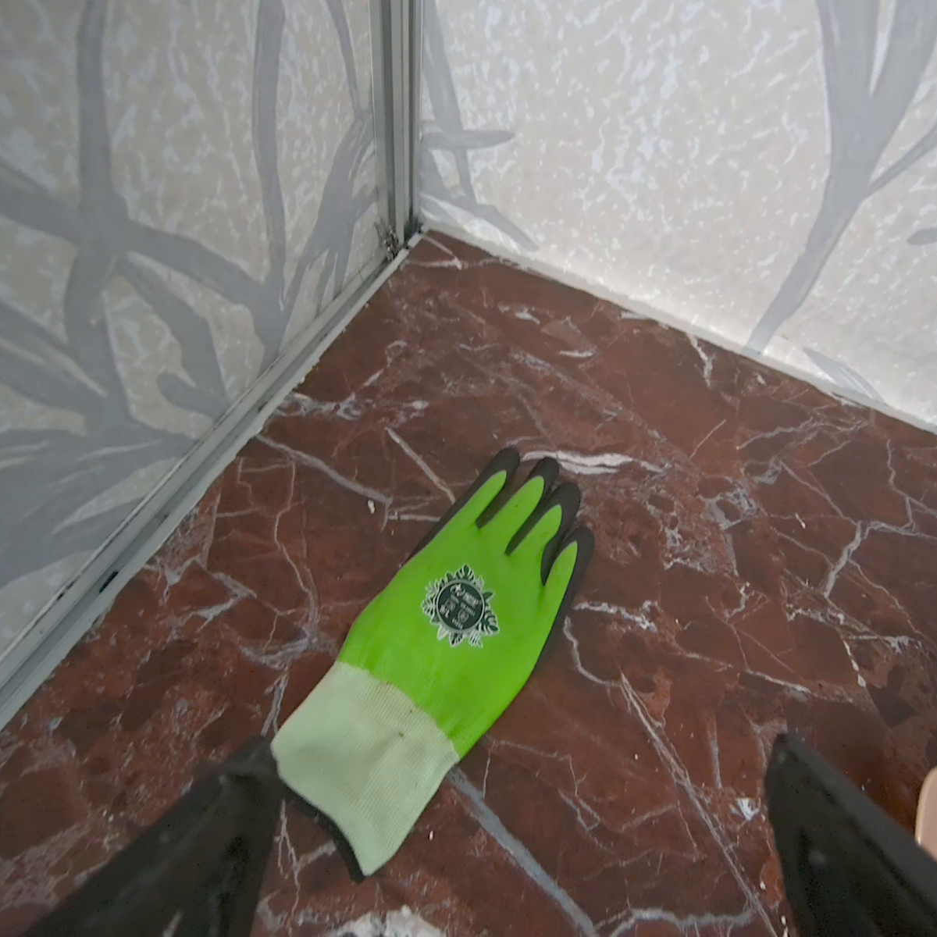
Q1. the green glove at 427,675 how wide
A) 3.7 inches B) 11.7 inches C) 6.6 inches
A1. A) 3.7 inches

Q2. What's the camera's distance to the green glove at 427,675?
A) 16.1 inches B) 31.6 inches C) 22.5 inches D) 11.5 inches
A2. D) 11.5 inches

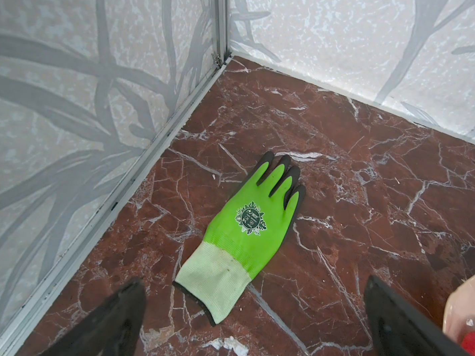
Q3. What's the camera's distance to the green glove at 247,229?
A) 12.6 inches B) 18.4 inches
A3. A) 12.6 inches

